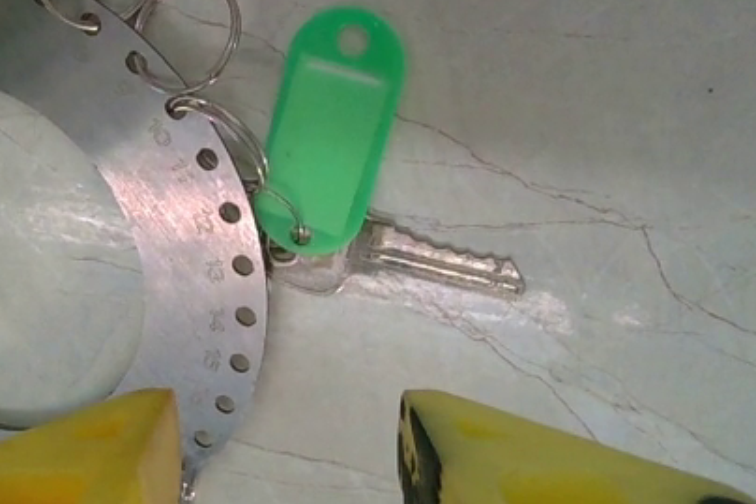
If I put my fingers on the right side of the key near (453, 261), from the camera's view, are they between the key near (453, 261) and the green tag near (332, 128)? No
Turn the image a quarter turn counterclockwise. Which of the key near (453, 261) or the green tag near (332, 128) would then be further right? The key
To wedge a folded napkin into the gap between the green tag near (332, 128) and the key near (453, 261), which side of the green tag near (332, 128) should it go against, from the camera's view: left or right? Right
